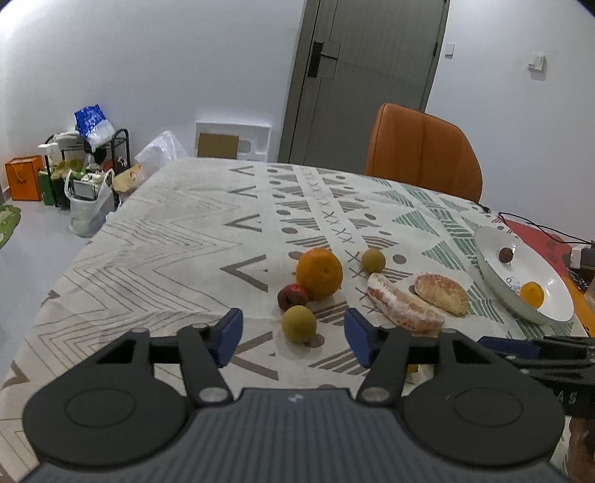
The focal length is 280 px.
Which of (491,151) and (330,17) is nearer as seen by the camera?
(491,151)

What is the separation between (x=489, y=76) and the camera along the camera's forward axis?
0.928 metres

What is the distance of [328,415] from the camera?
0.171ft

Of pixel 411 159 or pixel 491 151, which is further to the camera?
pixel 491 151

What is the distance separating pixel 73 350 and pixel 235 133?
159.7 centimetres

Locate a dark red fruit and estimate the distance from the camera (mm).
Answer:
(292, 297), 218 mm

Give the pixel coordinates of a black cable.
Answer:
[536,227]

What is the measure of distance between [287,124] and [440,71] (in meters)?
1.071

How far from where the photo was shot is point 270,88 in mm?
1418

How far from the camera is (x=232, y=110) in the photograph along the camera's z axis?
1474 mm

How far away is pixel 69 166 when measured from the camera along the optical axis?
1.335 metres

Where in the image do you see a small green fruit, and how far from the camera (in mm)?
(299, 323), 196 mm

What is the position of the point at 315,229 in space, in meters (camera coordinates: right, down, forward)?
(0.024, -0.022, 0.331)

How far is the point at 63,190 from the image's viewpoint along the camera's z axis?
1.351m

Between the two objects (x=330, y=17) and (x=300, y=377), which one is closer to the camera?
(x=300, y=377)

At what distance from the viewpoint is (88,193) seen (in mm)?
1208

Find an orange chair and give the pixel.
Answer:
[424,152]

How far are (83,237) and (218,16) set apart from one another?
1.499 metres

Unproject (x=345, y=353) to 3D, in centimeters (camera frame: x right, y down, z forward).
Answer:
(3.9, 8.2, 20.2)

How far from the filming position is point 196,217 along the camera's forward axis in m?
0.313

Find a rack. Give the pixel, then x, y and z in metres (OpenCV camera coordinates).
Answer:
[124,147], at (-1.106, -0.653, 1.461)

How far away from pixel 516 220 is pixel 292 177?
2.093 ft
